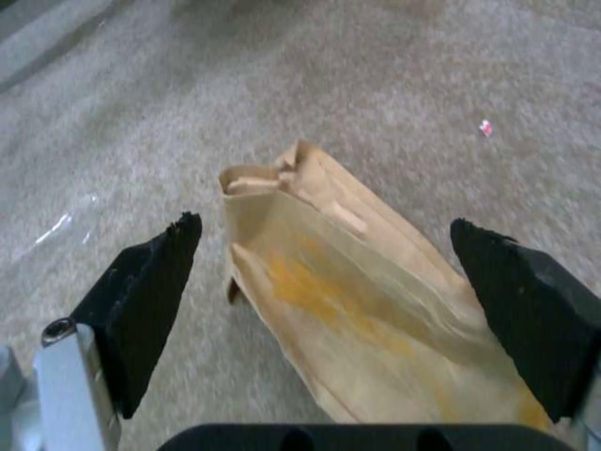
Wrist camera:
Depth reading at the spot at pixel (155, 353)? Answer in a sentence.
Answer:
Along the camera's viewing axis, the spot at pixel (155, 353) is 0.088 m out.
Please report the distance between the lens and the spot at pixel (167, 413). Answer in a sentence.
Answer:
The range from the camera to the spot at pixel (167, 413) is 0.182 m.
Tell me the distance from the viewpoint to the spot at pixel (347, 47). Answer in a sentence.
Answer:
The z-distance from the camera to the spot at pixel (347, 47) is 0.313 m.
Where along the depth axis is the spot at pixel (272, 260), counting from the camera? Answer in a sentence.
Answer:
Measured from the camera, the spot at pixel (272, 260) is 0.156 m away.
